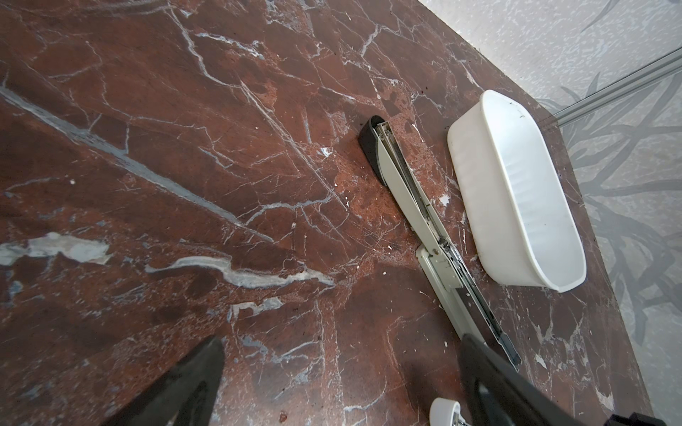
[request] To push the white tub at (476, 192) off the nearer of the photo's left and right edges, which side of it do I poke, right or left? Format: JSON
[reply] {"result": "left"}
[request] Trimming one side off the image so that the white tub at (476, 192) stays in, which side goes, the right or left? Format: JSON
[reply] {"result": "left"}
